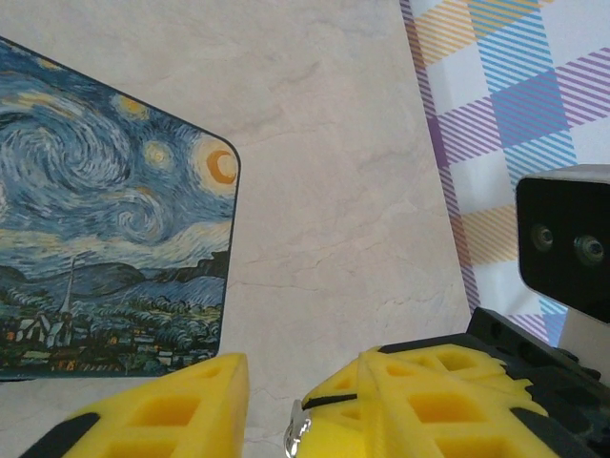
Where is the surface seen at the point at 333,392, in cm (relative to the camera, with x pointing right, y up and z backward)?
(1.0, -4.8, -10.9)

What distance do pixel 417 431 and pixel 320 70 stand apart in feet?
1.372

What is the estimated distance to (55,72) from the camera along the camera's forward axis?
0.159m

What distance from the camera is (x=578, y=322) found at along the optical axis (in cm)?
13.3

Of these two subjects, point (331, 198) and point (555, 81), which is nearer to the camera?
point (331, 198)

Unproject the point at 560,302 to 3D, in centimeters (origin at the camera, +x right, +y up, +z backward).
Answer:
(8.9, -2.5, -12.6)

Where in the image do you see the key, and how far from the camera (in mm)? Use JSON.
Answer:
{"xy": [297, 431], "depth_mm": 103}

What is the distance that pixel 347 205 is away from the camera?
407 mm

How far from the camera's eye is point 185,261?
0.613 feet

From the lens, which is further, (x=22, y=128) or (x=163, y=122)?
(x=163, y=122)

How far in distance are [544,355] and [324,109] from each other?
1.107 feet

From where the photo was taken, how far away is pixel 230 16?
33.8 cm

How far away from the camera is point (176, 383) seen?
2.88 inches

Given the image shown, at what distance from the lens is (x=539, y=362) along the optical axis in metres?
0.128

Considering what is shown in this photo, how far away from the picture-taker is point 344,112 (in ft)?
1.428

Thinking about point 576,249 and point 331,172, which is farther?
point 331,172

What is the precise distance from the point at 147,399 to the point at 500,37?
2.248ft

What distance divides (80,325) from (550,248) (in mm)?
179
